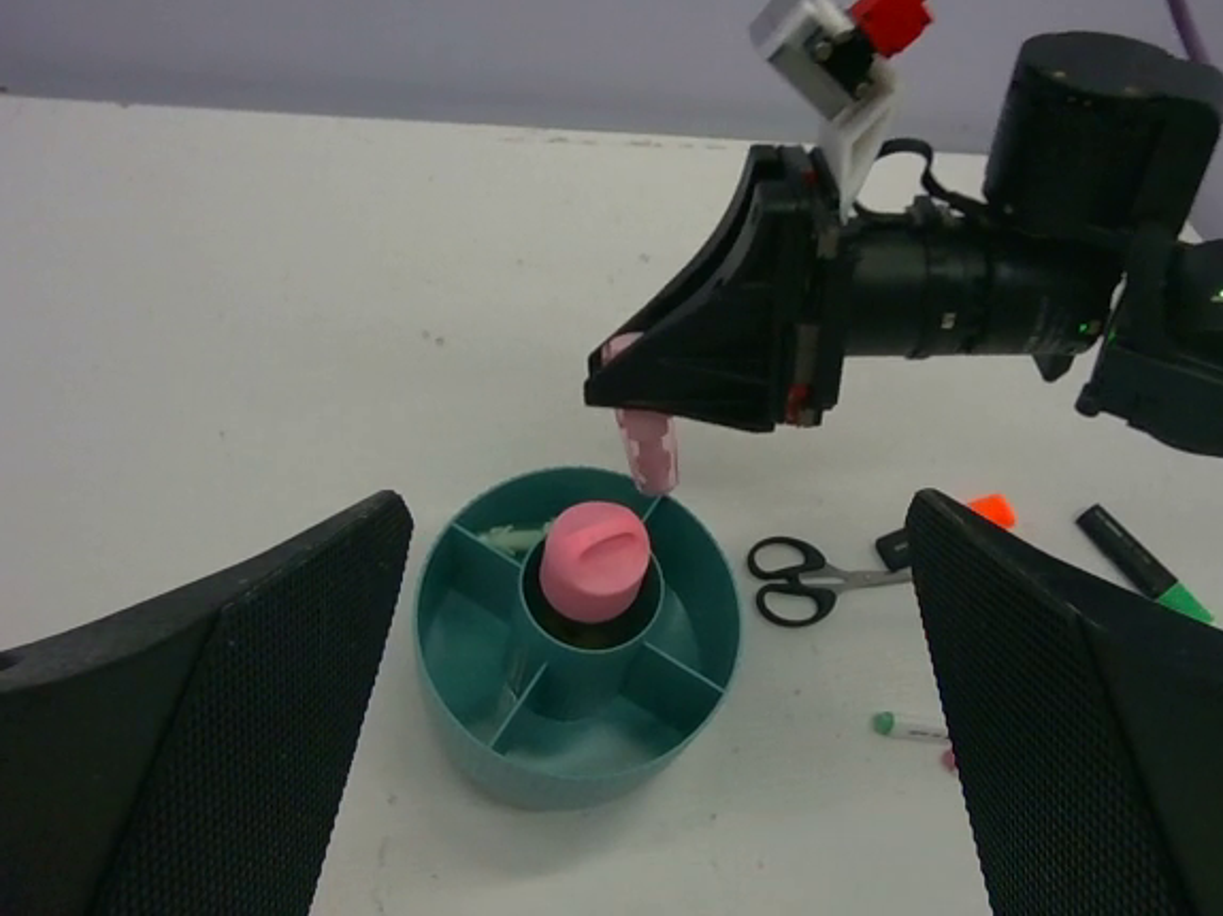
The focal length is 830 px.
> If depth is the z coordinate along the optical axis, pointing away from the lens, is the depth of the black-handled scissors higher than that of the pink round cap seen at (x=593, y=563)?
Yes.
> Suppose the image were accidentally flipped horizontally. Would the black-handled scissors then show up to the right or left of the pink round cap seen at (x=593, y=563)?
Left.
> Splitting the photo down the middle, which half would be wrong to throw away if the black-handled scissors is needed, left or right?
Right.
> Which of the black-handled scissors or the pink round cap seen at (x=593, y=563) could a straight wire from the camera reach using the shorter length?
The pink round cap.
